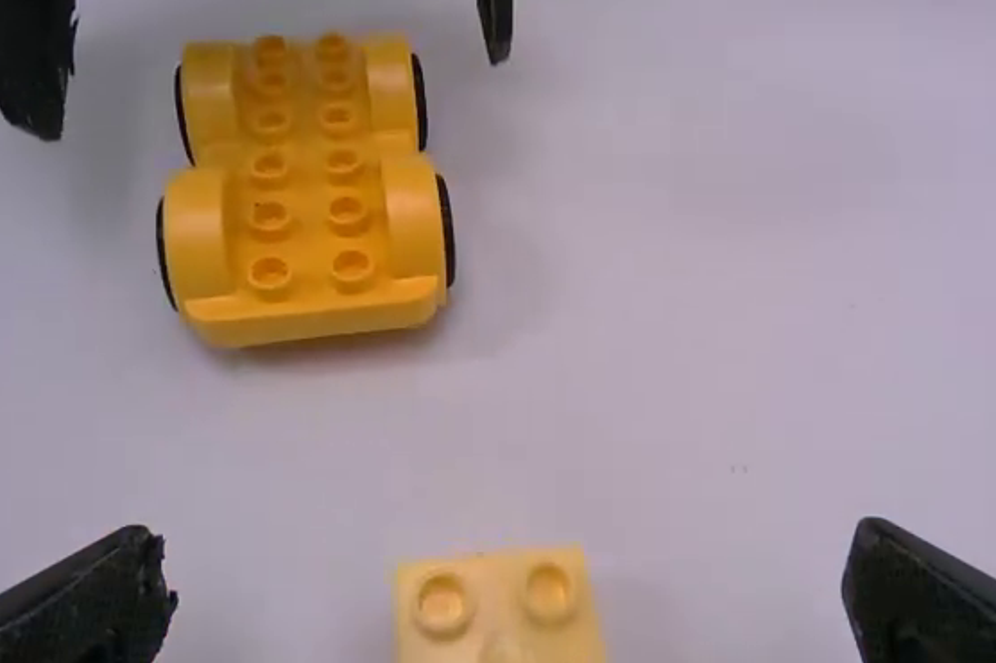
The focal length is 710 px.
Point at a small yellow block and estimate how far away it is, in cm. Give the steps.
Position in the image: (502, 647)
Edge pixels: (394, 637), (601, 637)
Size in pixels = 601 − 394 = 207 px
Actual size ≈ 3.1 cm
Distance = focal length × actual size / size in pixels = 710 × 3.1 / 207 = 10.6 cm
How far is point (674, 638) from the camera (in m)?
0.130
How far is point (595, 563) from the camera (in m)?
0.137
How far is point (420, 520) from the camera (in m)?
0.139
